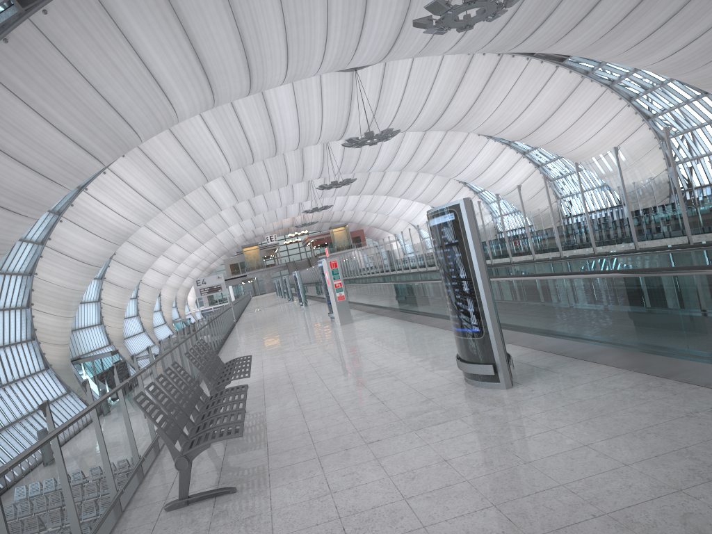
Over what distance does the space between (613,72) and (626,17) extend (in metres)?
13.3

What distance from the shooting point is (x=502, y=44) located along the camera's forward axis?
111 ft

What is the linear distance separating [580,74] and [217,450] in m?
45.2

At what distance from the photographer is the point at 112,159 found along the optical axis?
30352 millimetres

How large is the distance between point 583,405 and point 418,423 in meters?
1.39

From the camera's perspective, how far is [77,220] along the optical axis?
41.0 metres

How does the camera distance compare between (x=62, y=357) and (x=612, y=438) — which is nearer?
(x=612, y=438)

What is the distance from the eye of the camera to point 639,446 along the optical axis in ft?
12.5

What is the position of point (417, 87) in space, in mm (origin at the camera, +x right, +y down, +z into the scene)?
(4436, -12907, 44452)

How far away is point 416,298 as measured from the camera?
13116mm

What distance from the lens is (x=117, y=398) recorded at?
231 inches

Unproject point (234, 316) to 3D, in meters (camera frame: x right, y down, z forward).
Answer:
(-6.26, 2.56, 31.79)

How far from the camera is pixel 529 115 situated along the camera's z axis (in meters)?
48.5

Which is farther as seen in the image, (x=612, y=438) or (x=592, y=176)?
(x=592, y=176)

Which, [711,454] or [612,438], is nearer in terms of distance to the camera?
[711,454]

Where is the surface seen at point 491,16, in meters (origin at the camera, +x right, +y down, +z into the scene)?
(4.93, -9.14, 22.48)

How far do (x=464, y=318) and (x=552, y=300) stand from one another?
1.39 m

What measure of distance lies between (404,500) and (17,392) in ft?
131

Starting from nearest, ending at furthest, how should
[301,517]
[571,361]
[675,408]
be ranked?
[301,517], [675,408], [571,361]

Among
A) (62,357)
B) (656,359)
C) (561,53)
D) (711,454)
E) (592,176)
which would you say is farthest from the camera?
(62,357)

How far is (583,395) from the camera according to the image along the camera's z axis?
202 inches

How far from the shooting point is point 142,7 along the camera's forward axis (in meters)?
22.7

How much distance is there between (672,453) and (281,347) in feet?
37.6
